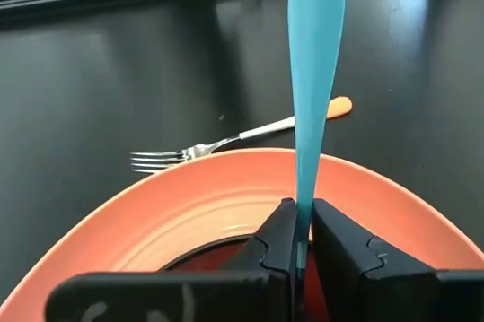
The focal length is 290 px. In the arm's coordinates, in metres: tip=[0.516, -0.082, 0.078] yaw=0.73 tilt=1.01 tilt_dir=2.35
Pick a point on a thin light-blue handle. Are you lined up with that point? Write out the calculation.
Thin light-blue handle: pixel (312, 107)
Going straight down, the gripper lands at: (305, 214)
Offset right in the image ≈ 0.003 m
Offset up in the image ≈ 0.009 m
Image right, in the arm's axes = (cos(yaw), sin(yaw)) = (cos(0.73), sin(0.73)) = (0.745, 0.667)
Image up, in the arm's axes = (-sin(yaw), cos(yaw)) = (-0.667, 0.745)
Move = offset right × image right + offset up × image up = 0.003 × (0.745, 0.667) + 0.009 × (-0.667, 0.745) = (-0.004, 0.009) m
Goal = tip + move = (0.516, -0.082) + (-0.004, 0.009) = (0.512, -0.073) m
Distance to move = √((-0.004)² + 0.009²) = 0.010 m
Lined up (within 0.02 m)? 0.010 < 0.02, so yes
